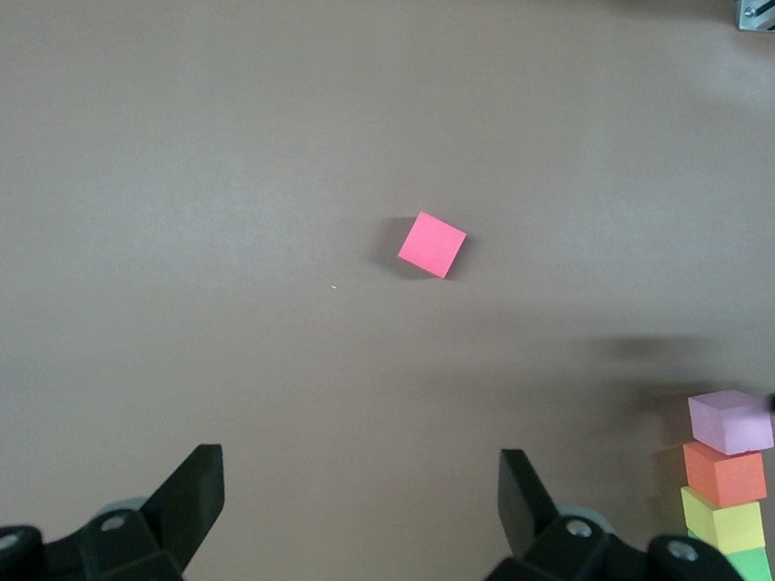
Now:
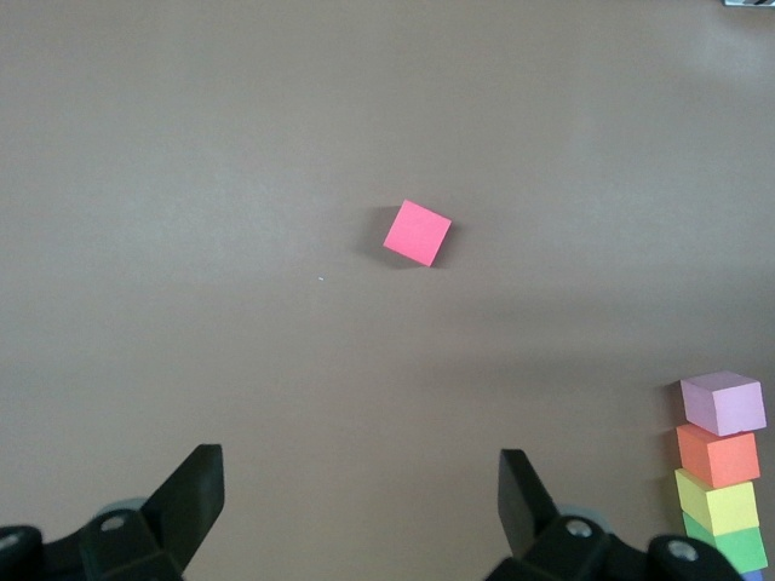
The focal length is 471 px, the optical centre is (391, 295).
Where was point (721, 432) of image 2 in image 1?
[728, 451]
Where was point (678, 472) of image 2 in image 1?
[684, 490]
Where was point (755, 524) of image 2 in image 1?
[761, 545]
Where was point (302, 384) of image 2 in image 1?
[311, 391]
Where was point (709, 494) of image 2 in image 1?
[715, 513]
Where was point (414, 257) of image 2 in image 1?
[428, 268]
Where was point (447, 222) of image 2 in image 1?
[462, 234]
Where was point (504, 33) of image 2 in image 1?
[522, 50]
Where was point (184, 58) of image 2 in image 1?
[206, 65]
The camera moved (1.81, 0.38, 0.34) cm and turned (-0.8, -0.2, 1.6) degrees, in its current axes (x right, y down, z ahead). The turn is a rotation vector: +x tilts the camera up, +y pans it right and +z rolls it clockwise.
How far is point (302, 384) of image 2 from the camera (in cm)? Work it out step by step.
Same point in image 1: (311, 391)
Lens distortion: small
Corrected for the turn = (311, 391) rotated by (0.8, 0.2, -1.6) degrees = (316, 386)
Shift in x = 316 - 302 = 14 px
Pixels from centre = 316 - 391 = -75 px
Depth = (focal length · move right - pixels from centre · move ahead) / shift = (471 · 1.81 - (-75) · 0.34) / 14 = (852.51 - (-25.5)) / 14 = 878.01 / 14 = 62.7 cm
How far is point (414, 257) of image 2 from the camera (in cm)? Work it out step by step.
Same point in image 1: (428, 268)
Lens distortion: small
Corrected for the turn = (428, 268) rotated by (0.8, 0.2, -1.6) degrees = (429, 260)
Shift in x = 429 - 414 = 15 px
Pixels from centre = 429 - 391 = 38 px
Depth = (focal length · move right - pixels from centre · move ahead) / shift = (471 · 1.81 - 38 · 0.34) / 15 = (852.51 - 12.92) / 15 = 839.59 / 15 = 56.0 cm
